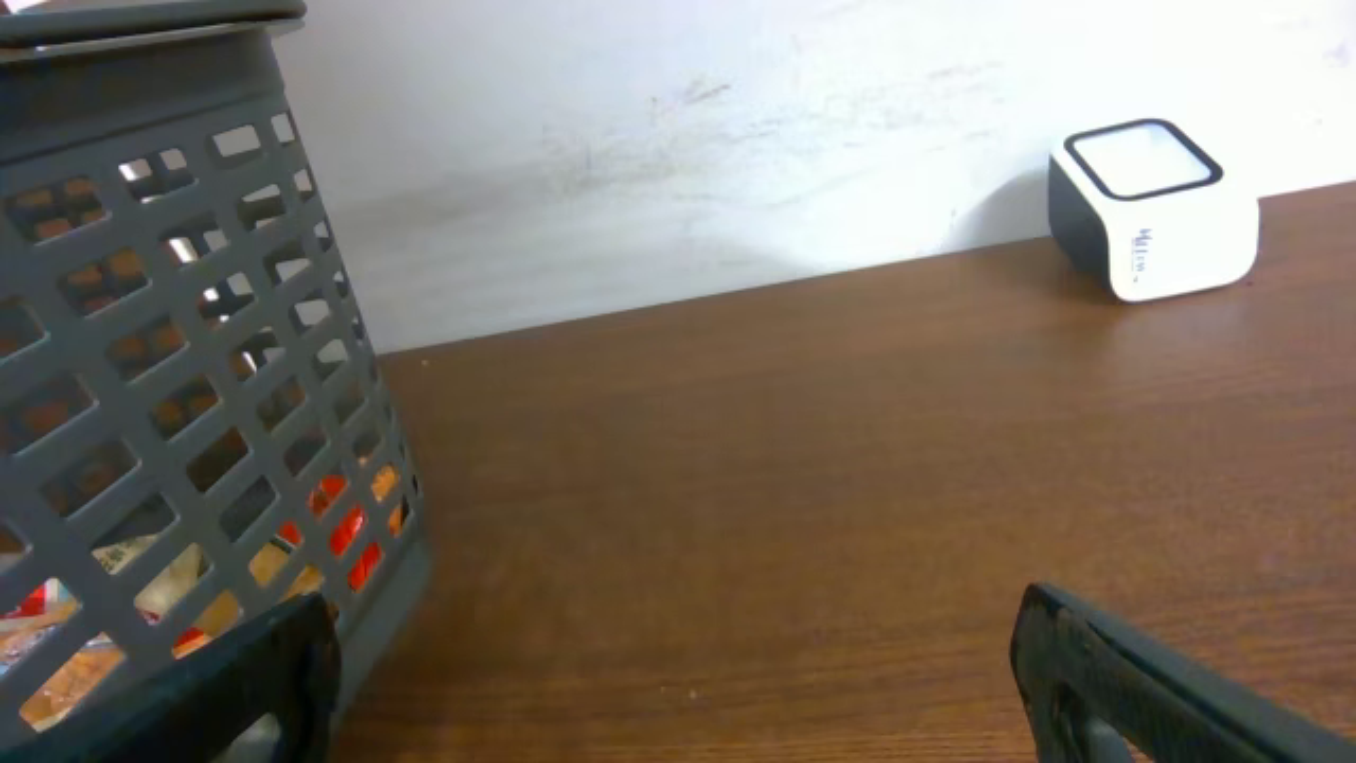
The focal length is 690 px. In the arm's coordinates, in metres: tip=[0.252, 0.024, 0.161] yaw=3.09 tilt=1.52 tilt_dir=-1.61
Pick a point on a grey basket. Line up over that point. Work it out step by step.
Grey basket: pixel (200, 424)
Spot straight below the gripper: below the picture
Gap right in the picture ≈ -0.184 m
Gap up in the picture ≈ 0.143 m
Picture right, in the arm's axes = (cos(yaw), sin(yaw)) = (cos(3.09), sin(3.09)) = (-0.999, 0.052)
Picture up, in the arm's axes = (-sin(yaw), cos(yaw)) = (-0.052, -0.999)
Move = gap right × picture right + gap up × picture up = -0.184 × (-0.999, 0.052) + 0.143 × (-0.052, -0.999) = (0.176, -0.152) m
New position = tip + move = (0.252, 0.024) + (0.176, -0.152) = (0.428, -0.128) m
Length of the move = √(0.176² + (-0.152)²) = 0.233 m
Lined up before moving (within 0.02 m)? 0.233 ≥ 0.02, so no
